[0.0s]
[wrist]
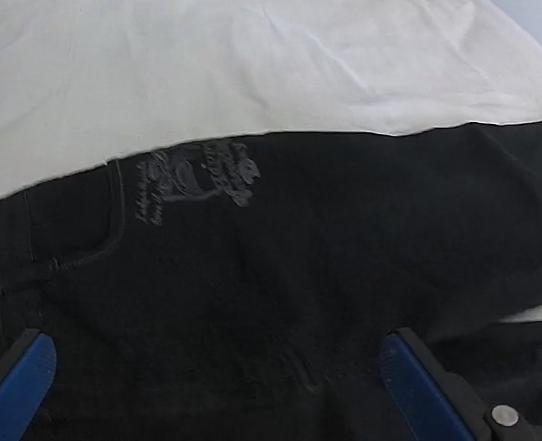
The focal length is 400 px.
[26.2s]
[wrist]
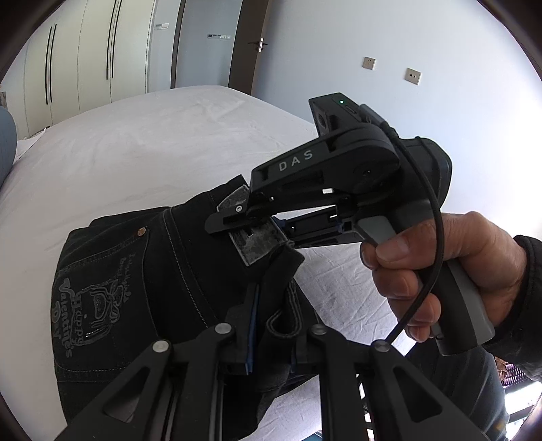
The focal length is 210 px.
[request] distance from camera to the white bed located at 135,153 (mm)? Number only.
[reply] 382
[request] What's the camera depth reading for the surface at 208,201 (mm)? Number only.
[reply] 169
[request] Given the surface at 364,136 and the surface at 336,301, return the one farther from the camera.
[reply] surface at 336,301
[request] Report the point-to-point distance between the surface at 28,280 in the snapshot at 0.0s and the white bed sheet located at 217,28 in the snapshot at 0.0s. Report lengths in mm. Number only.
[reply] 431
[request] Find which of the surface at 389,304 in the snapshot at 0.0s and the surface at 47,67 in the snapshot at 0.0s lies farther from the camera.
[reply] surface at 47,67 in the snapshot at 0.0s
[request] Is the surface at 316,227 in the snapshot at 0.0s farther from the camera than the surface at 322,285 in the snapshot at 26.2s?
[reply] yes
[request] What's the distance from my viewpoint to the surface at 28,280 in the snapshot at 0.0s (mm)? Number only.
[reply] 255
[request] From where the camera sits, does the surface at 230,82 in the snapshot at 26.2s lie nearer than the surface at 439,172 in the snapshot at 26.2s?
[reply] no
